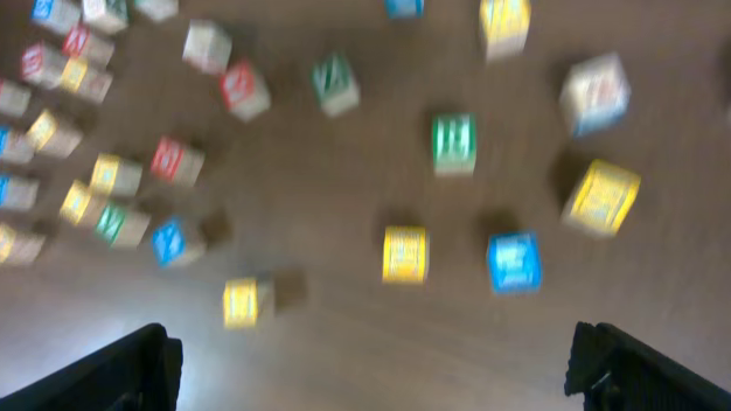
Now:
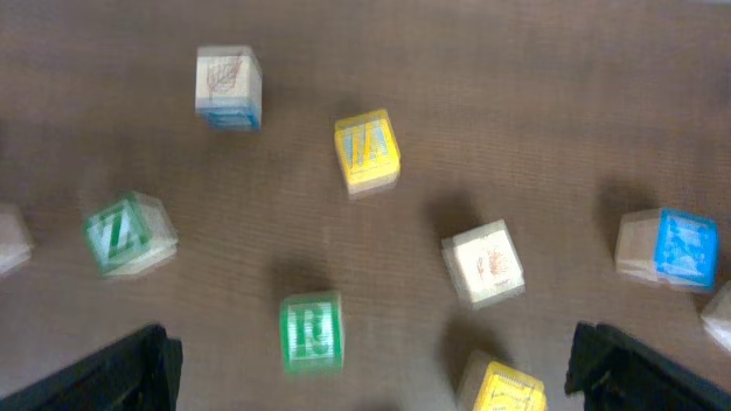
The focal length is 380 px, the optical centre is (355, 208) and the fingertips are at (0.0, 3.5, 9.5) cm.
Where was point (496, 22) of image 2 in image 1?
out of view
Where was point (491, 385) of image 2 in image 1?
[592, 177]
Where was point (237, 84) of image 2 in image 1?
out of view
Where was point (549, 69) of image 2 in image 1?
out of view
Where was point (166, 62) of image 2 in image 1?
out of view
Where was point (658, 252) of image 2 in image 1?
out of view
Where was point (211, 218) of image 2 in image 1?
[385, 77]
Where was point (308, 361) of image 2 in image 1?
[450, 157]
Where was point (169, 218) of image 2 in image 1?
[356, 77]
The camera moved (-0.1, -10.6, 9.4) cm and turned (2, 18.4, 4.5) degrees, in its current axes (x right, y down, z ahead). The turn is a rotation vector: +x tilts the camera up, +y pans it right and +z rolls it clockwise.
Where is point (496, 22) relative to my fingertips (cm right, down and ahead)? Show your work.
In image 1: out of view, so can't triangulate
Estimated depth ≈ 24.9 cm
Right of the camera ≈ 9.4 cm
Down from the camera ≈ -12.3 cm
From the fingertips = (right, down, depth) − fingertips = (9.4, -12.3, 24.9) − (0.0, 3.5, 9.5) = (9.4, -15.8, 15.4) cm
Between the fingers? no
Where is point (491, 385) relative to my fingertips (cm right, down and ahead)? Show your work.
In image 1: (592, 177)
Lens distortion: small
Corrected for the turn = (592, 177) rotated by (-2, -18.4, -4.5) degrees = (444, 182)
Disparity in y = 182 − 385 = -203 px
Pixels from centre = 182 − 208 = -26 px
Depth = (focal length × move down − pixels from centre × move ahead) / disparity = (380 × (-10.6) − (-26) × 9.4) / (-203) = (-4028 − (-244.4)) / (-203) = -3783.6 / (-203) = 18.6 cm
Right of the camera = (x − centre x) × depth / focal length = (491 − 355) × 18.6 / 380 = 6.7 cm
Down from the camera = (y − centre y) × depth / focal length = (385 − 208) × 18.6 / 380 = 8.7 cm
From the fingertips = (right, down, depth) − fingertips = (6.7, 8.7, 18.6) − (0.0, 3.5, 9.5) = (6.7, 5.2, 9.1) cm
Between the fingers? no
